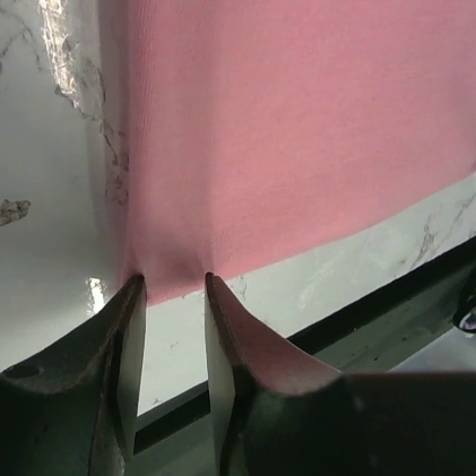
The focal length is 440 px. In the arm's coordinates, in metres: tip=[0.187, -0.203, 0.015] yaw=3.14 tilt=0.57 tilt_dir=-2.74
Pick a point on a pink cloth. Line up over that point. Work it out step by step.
Pink cloth: at (312, 94)
Going straight down, the gripper lands at: (161, 273)
Error right in the picture ≈ 0.057 m
Error up in the picture ≈ 0.053 m
Picture right, in the arm's axes = (cos(yaw), sin(yaw)) = (cos(3.14), sin(3.14)) = (-1.000, 0.002)
Picture up, in the arm's axes = (-sin(yaw), cos(yaw)) = (-0.002, -1.000)
Move = error right · picture right + error up · picture up = 0.057 · (-1.000, 0.002) + 0.053 · (-0.002, -1.000) = (-0.057, -0.053) m
Target = tip + move = (0.187, -0.203) + (-0.057, -0.053) = (0.130, -0.256) m
Length of the move = √((-0.057)² + (-0.053)²) = 0.078 m
Already lined up (within 0.02 m)? 0.078 ≥ 0.02, so no
